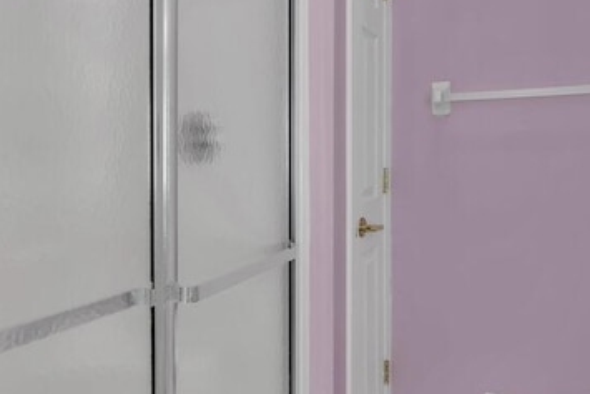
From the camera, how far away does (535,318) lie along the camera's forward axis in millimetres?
1932

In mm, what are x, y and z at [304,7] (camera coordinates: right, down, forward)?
(33, -607, 1638)

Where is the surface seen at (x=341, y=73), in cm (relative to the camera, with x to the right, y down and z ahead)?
(15, -41, 170)

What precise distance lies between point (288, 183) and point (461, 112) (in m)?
0.82

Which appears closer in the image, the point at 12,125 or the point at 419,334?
the point at 12,125

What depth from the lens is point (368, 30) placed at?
1.90 metres

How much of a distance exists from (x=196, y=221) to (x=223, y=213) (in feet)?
0.40

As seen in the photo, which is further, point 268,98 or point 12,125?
point 268,98

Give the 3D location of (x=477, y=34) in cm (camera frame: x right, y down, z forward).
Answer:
(71, -63, 197)

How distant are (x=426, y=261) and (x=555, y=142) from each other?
67 centimetres

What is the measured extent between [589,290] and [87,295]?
1.69 metres

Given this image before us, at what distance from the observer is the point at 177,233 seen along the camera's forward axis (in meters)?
1.12

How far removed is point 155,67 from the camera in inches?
41.3

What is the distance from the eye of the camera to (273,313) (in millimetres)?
1577

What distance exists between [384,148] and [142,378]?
1371 millimetres

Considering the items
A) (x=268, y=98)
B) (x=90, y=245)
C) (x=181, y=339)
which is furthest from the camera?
(x=268, y=98)

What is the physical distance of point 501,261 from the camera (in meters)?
1.97

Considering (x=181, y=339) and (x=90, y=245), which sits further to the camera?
(x=181, y=339)

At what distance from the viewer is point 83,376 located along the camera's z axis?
36.5 inches

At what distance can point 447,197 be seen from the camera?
205 cm

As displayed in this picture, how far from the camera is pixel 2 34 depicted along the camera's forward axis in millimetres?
757

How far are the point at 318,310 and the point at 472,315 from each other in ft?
2.29

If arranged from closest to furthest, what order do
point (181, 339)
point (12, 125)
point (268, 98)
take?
point (12, 125), point (181, 339), point (268, 98)
